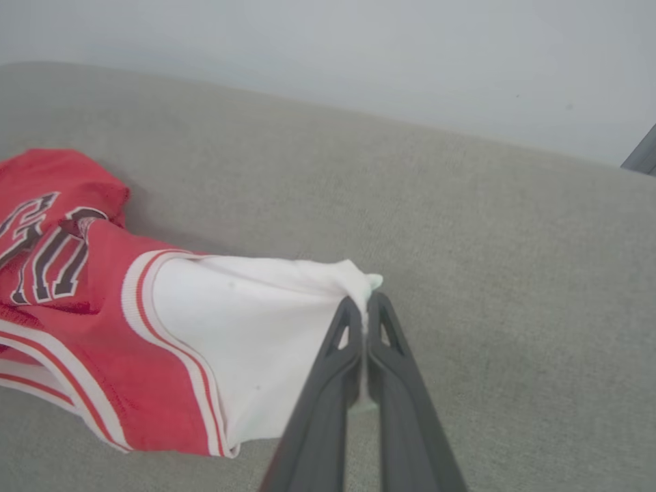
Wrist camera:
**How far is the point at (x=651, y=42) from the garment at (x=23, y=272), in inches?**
approx 23.3 inches

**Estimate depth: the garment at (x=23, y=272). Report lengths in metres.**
Its depth is about 0.233 metres.

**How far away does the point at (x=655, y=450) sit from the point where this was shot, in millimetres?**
Approximately 183 millimetres.

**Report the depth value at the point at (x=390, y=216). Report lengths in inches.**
Estimated at 11.3 inches.

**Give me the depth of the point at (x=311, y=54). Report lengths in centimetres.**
It's roughly 48.4 centimetres from the lens.

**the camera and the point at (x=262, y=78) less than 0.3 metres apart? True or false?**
False

